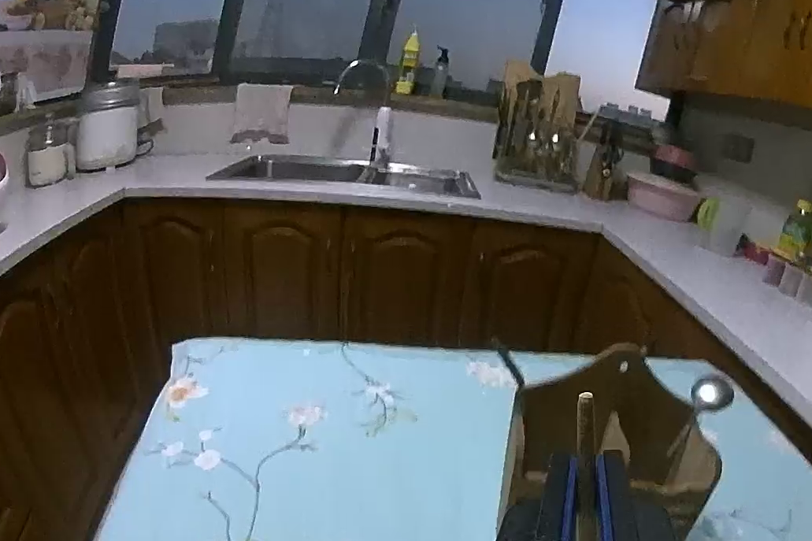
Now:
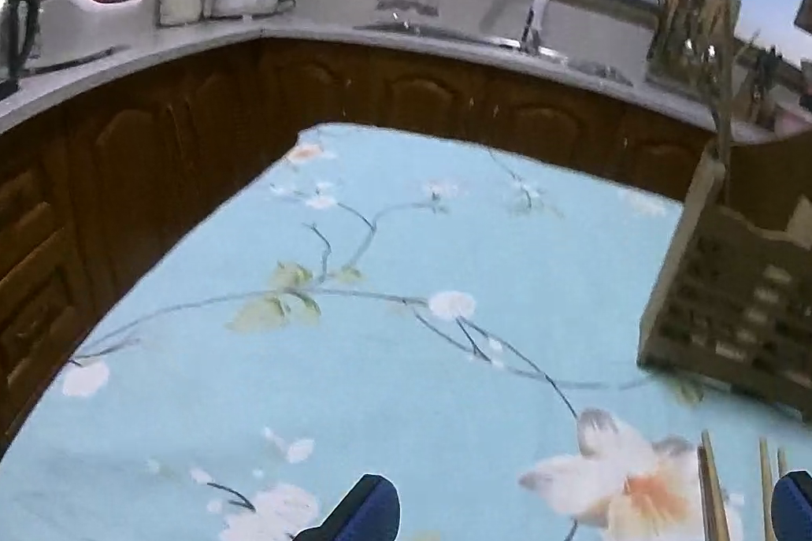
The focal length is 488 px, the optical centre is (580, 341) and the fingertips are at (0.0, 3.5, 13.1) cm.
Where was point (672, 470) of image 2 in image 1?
out of view
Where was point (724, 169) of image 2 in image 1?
[524, 425]
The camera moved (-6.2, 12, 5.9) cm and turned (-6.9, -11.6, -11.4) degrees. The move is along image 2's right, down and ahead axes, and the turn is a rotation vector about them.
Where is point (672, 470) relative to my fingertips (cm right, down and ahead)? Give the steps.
Same point in image 1: out of view, so can't triangulate
Estimated depth ≈ 25.4 cm
Right of the camera ≈ 5.0 cm
Down from the camera ≈ 7.0 cm
From the fingertips = (right, down, depth) - fingertips = (5.0, 7.0, 25.4) - (0.0, 3.5, 13.1) = (5.0, 3.5, 12.3) cm
Between the fingers? no
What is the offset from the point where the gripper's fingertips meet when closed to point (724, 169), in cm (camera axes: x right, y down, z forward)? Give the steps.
Same point in image 1: (524, 425)
Lens distortion: too large to triangulate
Estimated depth ≈ 24.8 cm
Right of the camera ≈ 8.0 cm
Down from the camera ≈ -9.5 cm
From the fingertips = (right, down, depth) - fingertips = (8.0, -9.5, 24.8) - (0.0, 3.5, 13.1) = (8.0, -13.0, 11.7) cm
Between the fingers? no
